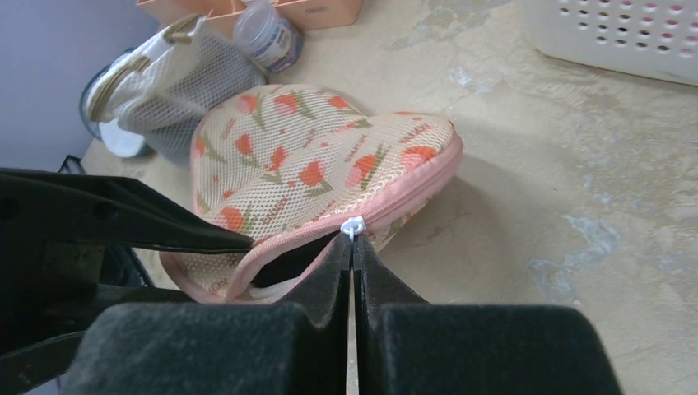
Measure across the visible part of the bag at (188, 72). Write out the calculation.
Actual span ~ 12.7 cm
Opposite edges: (132, 131), (223, 37)
Span in the image = sqrt((223 - 132)**2 + (131 - 37)**2) = 131 px
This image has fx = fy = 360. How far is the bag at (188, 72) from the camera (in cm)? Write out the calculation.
Depth = focal length * actual span / span in the image = 360 * 12.7 / 131 = 34.9 cm
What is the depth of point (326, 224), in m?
0.147
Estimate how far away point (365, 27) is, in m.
0.370
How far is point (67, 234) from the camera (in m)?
0.132
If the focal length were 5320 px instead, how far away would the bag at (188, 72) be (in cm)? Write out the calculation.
Depth = focal length * actual span / span in the image = 5320 * 12.7 / 131 = 515.8 cm
